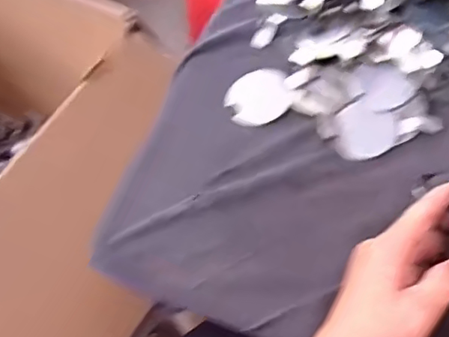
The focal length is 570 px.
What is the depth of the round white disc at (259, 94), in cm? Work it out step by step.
Edge pixels: (224, 97), (293, 97)
Real span ≈ 6.3 cm
Apparent span = 293 - 224 = 69 px
Depth = focal length * real span / apparent span = 570 * 6.3 / 69 = 52.0 cm
